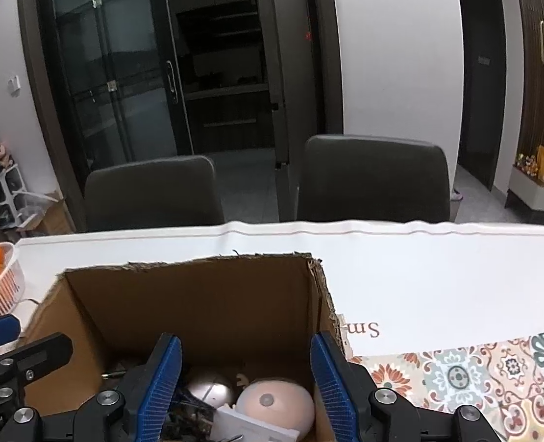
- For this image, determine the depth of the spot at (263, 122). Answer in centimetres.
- Around 313.3 cm.
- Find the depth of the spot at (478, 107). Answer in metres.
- Around 2.478 m.
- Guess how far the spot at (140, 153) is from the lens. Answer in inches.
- Around 59.0 in.
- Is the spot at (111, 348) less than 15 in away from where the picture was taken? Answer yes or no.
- Yes.
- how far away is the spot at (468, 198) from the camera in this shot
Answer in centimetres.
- Around 223.4 cm.
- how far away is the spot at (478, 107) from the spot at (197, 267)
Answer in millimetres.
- Around 3421 mm.
